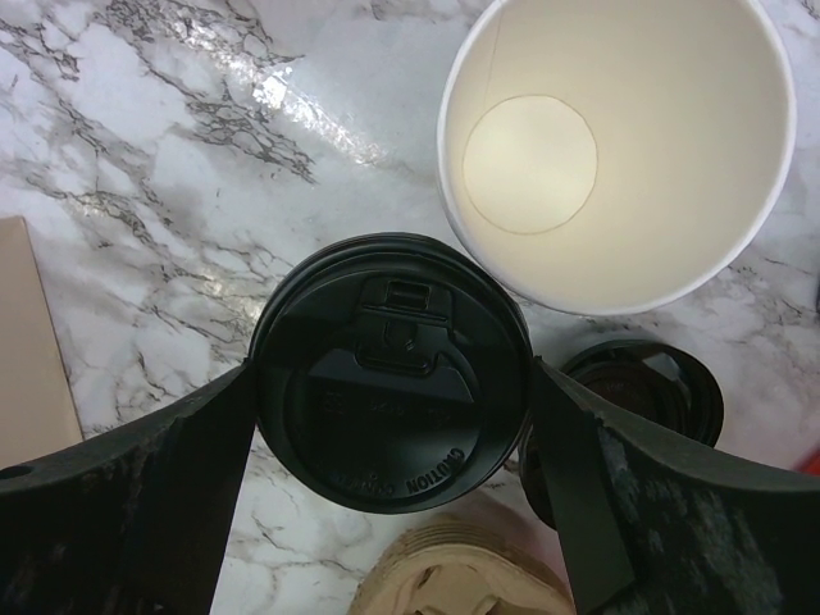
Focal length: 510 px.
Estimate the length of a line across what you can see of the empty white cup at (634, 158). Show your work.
True size ≈ 8.6 cm
Endpoints: (438, 158), (791, 158)
Size in pixels = 791 - 438 = 353 px
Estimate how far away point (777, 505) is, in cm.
4.9
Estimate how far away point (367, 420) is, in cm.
15.2
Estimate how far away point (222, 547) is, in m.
0.120
